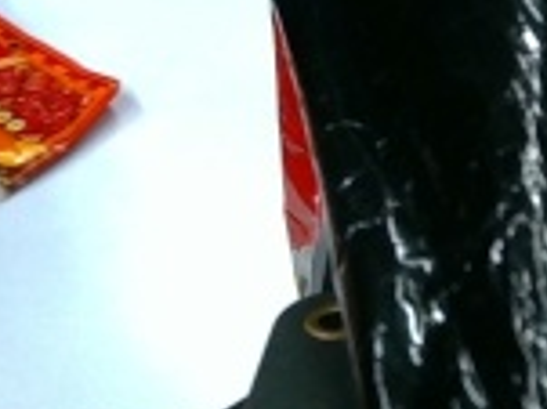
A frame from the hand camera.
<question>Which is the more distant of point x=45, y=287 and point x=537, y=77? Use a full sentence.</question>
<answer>Of the pair point x=45, y=287 and point x=537, y=77, the one farther out is point x=45, y=287.</answer>
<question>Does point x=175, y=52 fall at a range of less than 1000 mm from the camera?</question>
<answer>yes</answer>
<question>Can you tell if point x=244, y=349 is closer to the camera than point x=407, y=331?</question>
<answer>no</answer>
